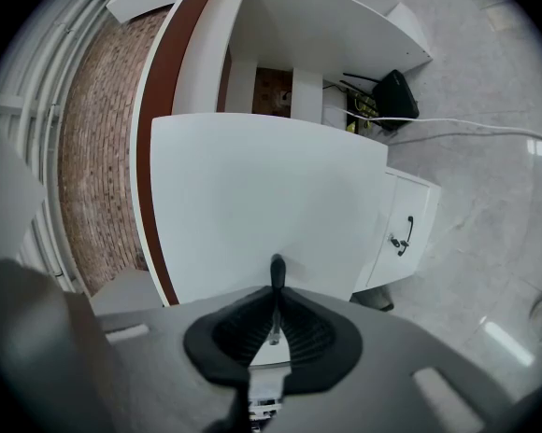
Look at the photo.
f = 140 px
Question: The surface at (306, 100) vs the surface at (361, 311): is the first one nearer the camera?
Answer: no

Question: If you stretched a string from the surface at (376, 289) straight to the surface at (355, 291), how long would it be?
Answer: about 31.9 centimetres

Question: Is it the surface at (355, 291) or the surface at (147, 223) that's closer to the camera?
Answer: the surface at (147, 223)

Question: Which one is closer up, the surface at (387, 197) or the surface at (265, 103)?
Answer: the surface at (387, 197)

